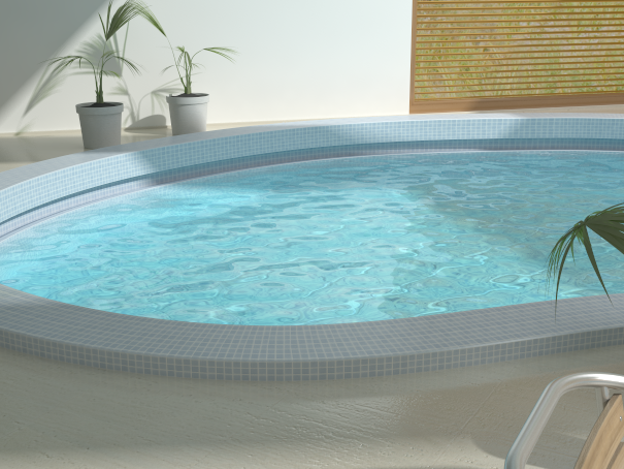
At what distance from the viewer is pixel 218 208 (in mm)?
6930

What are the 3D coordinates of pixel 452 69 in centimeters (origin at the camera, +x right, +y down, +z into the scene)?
(263, -308, 1728)

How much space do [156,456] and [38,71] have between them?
6657 millimetres

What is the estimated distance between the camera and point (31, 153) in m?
7.77

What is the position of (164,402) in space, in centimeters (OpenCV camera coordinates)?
(-50, 57, 310)

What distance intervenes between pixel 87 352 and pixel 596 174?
590 cm

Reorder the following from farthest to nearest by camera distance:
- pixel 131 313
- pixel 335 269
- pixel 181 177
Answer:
pixel 181 177
pixel 335 269
pixel 131 313

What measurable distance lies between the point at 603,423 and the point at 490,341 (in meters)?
1.94

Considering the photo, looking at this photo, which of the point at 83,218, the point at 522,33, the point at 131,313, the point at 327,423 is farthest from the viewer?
the point at 522,33

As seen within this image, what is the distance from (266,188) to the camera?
7.60 metres

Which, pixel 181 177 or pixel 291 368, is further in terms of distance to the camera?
pixel 181 177

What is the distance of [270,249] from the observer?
19.2 ft

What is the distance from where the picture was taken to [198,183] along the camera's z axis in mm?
7803

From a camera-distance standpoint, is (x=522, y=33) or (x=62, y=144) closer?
(x=62, y=144)

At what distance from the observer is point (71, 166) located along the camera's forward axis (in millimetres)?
6777

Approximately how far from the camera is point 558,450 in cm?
278

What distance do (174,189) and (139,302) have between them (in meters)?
2.81

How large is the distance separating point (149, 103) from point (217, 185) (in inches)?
69.5

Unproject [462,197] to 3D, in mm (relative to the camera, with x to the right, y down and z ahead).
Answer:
(1187, -288, 7250)

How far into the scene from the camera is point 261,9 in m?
9.11

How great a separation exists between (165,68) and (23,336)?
17.7 ft

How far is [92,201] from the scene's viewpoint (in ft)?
23.3
